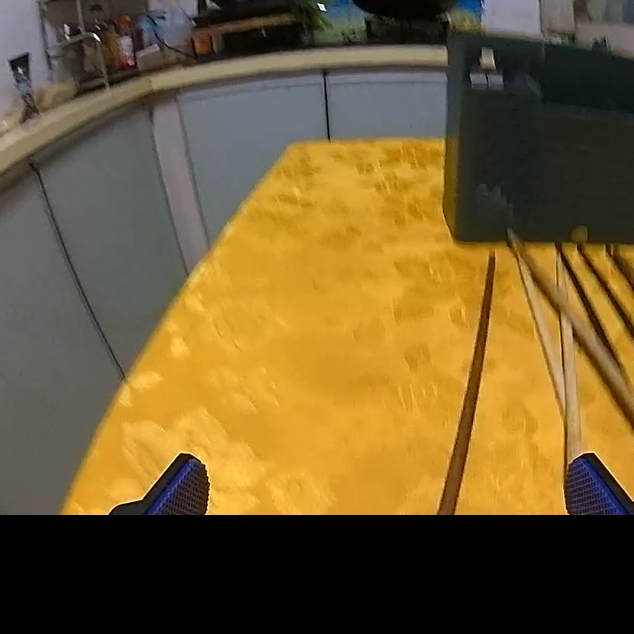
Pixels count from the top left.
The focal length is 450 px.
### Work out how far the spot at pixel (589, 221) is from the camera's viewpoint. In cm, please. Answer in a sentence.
The range from the camera to the spot at pixel (589, 221) is 30.8 centimetres.

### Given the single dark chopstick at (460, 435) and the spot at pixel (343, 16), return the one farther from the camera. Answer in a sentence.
Between the spot at pixel (343, 16) and the single dark chopstick at (460, 435), the one that lies farther from the camera is the spot at pixel (343, 16).

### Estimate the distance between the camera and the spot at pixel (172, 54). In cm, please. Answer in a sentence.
The spot at pixel (172, 54) is at a depth of 122.9 centimetres.

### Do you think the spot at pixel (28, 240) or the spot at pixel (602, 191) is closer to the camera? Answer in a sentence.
Between the spot at pixel (28, 240) and the spot at pixel (602, 191), the one that comes first in depth is the spot at pixel (602, 191).

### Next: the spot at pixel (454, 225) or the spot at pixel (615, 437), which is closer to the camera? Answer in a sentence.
In this photo, of the spot at pixel (454, 225) and the spot at pixel (615, 437), the one closer to the camera is the spot at pixel (615, 437).

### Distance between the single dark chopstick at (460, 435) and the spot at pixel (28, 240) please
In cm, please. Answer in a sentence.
The single dark chopstick at (460, 435) and the spot at pixel (28, 240) sit about 73.1 centimetres from each other.

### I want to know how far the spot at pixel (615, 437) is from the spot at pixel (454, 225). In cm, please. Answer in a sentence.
The direct distance between the spot at pixel (615, 437) and the spot at pixel (454, 225) works out to 20.6 centimetres.

